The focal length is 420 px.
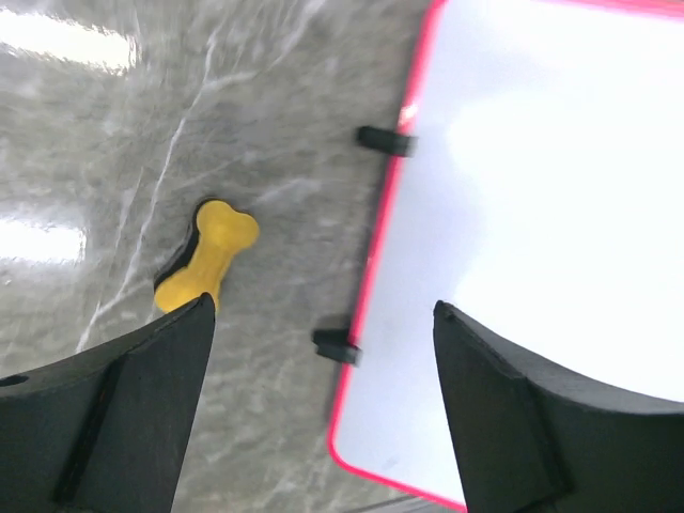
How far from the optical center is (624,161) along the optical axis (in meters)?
0.25

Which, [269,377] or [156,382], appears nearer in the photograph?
[156,382]

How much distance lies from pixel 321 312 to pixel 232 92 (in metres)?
0.16

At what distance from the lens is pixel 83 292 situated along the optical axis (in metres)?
0.24

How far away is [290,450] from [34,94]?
299 millimetres

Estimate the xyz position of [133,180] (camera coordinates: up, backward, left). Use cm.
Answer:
(4.4, -23.2, 11.6)

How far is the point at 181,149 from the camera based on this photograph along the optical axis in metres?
0.24

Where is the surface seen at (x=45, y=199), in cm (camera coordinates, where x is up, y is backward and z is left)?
(3.2, -21.8, 15.5)

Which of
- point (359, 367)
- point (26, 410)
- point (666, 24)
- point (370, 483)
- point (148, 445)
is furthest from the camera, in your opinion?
point (370, 483)

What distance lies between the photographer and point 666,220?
24.7 centimetres

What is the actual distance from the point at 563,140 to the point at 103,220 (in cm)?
27.4

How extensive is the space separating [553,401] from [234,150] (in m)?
0.22

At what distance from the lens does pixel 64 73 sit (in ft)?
0.67

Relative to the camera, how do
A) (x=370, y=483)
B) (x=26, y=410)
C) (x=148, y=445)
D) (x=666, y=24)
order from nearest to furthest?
1. (x=26, y=410)
2. (x=148, y=445)
3. (x=666, y=24)
4. (x=370, y=483)

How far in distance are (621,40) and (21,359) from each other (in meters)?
0.38

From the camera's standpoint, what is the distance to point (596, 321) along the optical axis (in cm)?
26.3

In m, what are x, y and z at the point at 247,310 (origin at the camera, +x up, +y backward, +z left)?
(-0.035, -0.287, 0.064)

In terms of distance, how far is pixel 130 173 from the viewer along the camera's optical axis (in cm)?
23.0

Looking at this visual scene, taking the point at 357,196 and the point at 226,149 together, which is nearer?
the point at 226,149

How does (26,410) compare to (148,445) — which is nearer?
(26,410)

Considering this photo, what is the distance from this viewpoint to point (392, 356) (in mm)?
292

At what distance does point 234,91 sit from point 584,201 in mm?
219

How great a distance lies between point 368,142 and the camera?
262 mm
